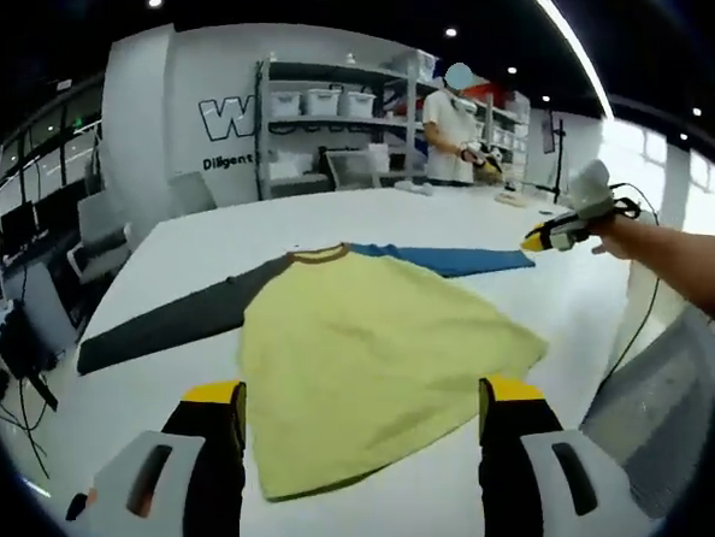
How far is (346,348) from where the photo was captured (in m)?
0.284

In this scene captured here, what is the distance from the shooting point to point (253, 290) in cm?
38.9

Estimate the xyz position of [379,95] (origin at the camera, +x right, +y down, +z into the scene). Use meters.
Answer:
(0.269, -2.149, 2.658)

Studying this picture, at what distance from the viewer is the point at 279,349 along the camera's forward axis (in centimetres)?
27.5

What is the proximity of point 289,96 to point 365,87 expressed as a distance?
4.133 ft

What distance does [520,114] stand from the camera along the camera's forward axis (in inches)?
139.10

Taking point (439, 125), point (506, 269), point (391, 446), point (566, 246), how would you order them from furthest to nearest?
point (439, 125) > point (506, 269) > point (566, 246) > point (391, 446)

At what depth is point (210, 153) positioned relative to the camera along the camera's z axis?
2054 mm

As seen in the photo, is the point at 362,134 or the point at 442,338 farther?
the point at 362,134

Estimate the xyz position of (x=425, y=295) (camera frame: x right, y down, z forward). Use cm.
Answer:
(10.5, 4.2, 38.4)

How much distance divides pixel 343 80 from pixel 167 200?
7.236ft

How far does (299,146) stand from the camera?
2.492 meters

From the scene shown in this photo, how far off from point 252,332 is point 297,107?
7.088 ft

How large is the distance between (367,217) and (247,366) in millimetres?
618

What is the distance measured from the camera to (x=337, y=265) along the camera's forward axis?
18.72 inches

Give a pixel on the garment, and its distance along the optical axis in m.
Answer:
(373, 366), 0.260 m

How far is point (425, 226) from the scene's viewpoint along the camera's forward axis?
27.83 inches
